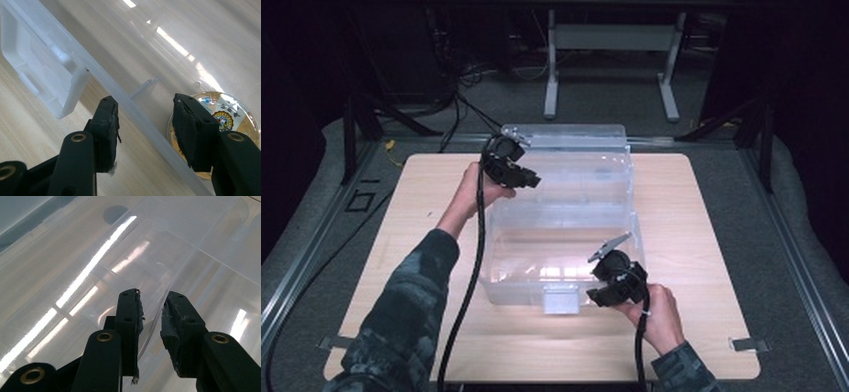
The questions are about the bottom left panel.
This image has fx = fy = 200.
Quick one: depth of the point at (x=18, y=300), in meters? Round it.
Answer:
0.28 meters
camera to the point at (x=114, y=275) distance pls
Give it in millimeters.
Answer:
298 millimeters
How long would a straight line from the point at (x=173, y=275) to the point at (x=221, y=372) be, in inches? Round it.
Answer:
10 inches
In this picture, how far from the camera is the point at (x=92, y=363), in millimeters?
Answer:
60 millimeters
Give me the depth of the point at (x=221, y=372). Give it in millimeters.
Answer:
58 millimeters
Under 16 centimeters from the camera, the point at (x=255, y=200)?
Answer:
No
